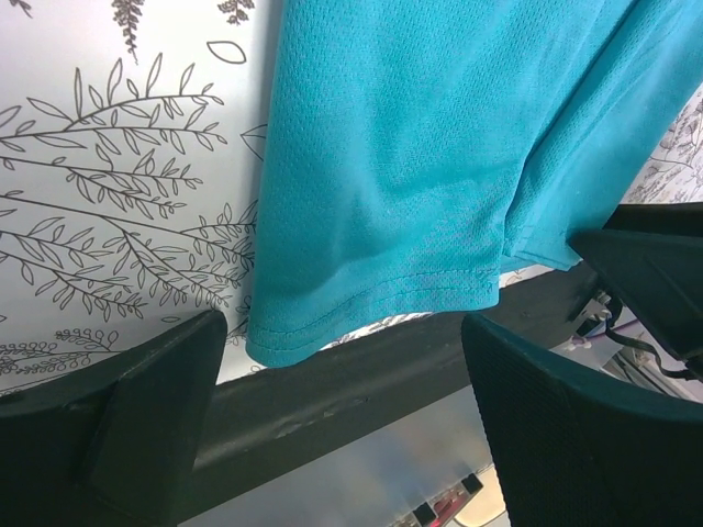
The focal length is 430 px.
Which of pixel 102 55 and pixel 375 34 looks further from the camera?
pixel 375 34

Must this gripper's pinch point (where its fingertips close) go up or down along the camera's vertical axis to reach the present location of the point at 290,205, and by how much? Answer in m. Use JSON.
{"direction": "up", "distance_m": 0.035}

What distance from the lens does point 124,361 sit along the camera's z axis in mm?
95

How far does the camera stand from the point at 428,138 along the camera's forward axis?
0.465 ft

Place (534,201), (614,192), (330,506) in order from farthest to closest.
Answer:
(330,506) → (614,192) → (534,201)

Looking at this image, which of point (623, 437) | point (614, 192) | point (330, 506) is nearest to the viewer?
point (623, 437)

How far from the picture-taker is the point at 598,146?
20.9 cm

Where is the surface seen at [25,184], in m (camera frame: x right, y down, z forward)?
(-0.069, -0.018, 0.092)

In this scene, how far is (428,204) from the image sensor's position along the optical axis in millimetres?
166

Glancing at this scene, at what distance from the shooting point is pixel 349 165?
126mm

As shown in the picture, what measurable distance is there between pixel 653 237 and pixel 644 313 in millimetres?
43

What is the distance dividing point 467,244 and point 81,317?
0.143 metres

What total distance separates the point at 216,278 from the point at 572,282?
11.64 inches

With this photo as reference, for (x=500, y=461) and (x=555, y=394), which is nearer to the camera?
(x=555, y=394)

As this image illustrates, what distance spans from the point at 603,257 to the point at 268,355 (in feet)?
0.620

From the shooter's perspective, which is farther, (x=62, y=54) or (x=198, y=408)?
(x=198, y=408)

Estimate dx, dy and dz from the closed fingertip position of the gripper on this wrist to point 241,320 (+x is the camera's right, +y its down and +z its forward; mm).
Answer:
(-36, 1, 8)

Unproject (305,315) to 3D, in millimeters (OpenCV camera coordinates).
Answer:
(-13, 17, 151)

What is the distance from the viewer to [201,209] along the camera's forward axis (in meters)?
0.119

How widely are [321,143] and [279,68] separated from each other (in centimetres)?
2.2

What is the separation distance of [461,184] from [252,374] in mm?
117

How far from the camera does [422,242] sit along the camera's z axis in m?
0.175

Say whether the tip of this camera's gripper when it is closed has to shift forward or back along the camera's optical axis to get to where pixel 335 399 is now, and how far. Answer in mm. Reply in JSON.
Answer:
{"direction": "forward", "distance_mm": 94}

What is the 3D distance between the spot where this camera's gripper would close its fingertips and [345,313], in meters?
0.019

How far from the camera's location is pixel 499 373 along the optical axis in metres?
0.110

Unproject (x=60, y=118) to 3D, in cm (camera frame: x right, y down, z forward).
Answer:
(-5.8, -3.1, 8.8)

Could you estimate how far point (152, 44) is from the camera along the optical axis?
8.8 cm
